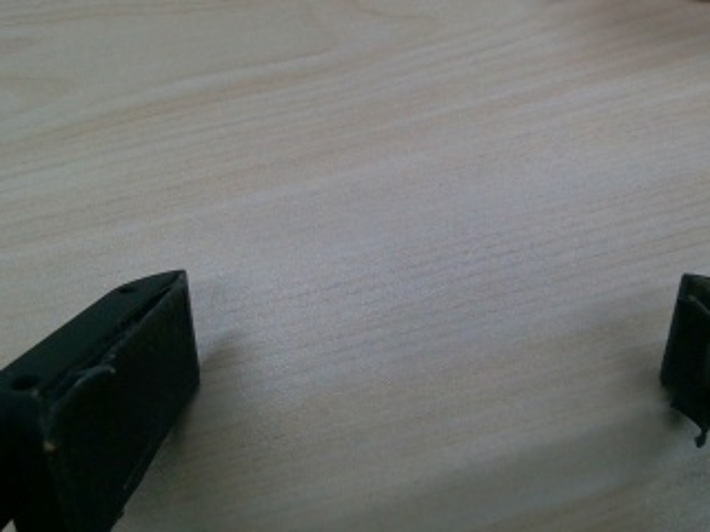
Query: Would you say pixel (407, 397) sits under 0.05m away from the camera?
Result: No.
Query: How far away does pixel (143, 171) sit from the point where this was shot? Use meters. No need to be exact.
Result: It's about 0.13m away.
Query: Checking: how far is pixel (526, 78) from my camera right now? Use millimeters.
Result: Depth: 131mm.
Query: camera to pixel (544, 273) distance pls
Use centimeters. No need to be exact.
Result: Roughly 11cm.
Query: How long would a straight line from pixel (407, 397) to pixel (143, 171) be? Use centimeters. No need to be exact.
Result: About 9cm, straight-line.
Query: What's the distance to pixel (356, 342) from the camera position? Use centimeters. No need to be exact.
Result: About 11cm.
